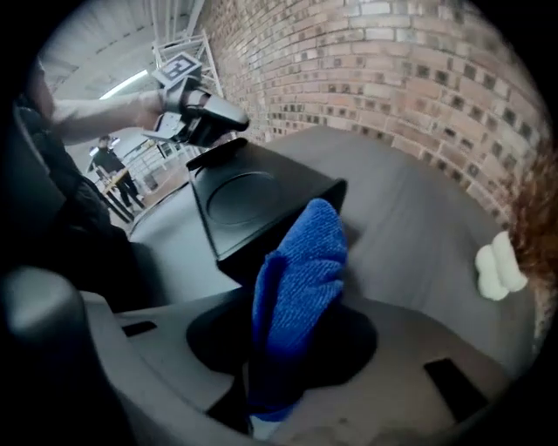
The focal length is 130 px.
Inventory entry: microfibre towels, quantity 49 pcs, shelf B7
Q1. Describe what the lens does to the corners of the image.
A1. They are darkened, fisheye style.

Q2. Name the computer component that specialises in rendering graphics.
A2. The GPU (graphics processing unit)

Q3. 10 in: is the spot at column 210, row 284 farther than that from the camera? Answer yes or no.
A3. no

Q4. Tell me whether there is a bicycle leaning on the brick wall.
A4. No, there isn't.

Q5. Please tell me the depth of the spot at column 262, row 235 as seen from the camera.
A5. 3.6 in

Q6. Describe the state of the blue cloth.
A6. The blue cloth is bunched up and held in the gripper.

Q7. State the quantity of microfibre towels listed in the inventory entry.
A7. 49 pcs

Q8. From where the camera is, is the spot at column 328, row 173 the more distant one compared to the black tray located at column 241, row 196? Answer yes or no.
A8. yes

